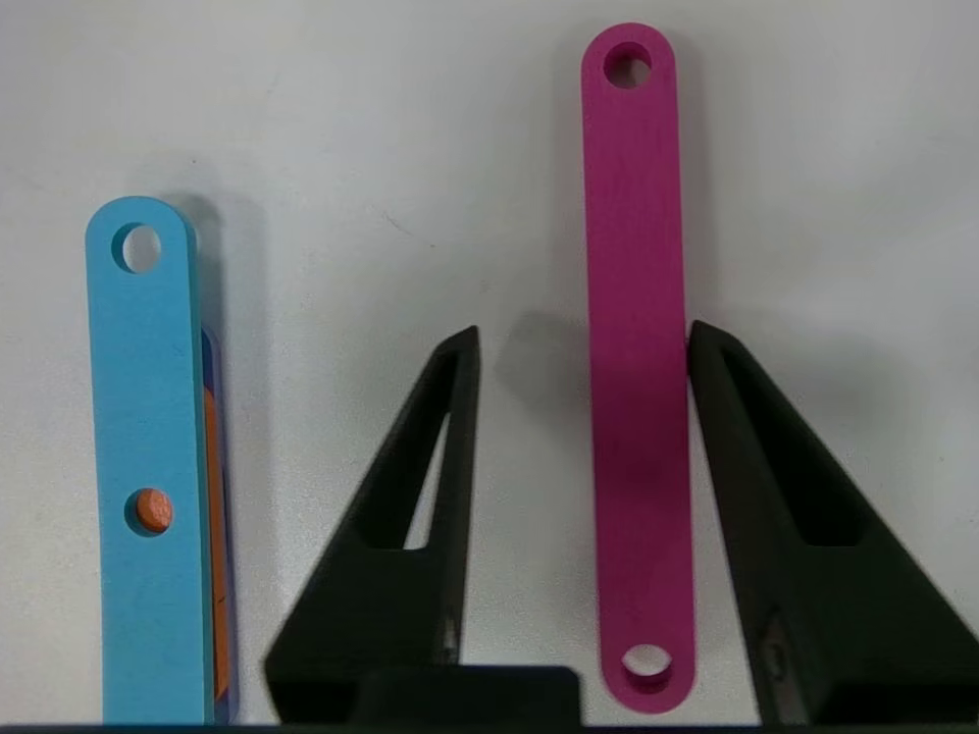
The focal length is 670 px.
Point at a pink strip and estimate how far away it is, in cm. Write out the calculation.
Location: (630, 115)
Endpoints: (591, 369), (686, 366)
Size in the image = √((686 − 591)² + (369 − 366)²) = 95 px
Actual size ≈ 1.8 cm
Distance = focal length × actual size / size in the image = 670 × 1.8 / 95 = 12.7 cm
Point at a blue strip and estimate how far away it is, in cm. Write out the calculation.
Location: (145, 329)
Endpoints: (96, 462), (204, 458)
Size in the image = √((204 − 96)² + (462 − 458)²) = 108 px
Actual size ≈ 2.1 cm
Distance = focal length × actual size / size in the image = 670 × 2.1 / 108 = 13.0 cm
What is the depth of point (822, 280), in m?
0.131
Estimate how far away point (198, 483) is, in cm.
12.5
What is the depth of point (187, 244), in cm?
12.3
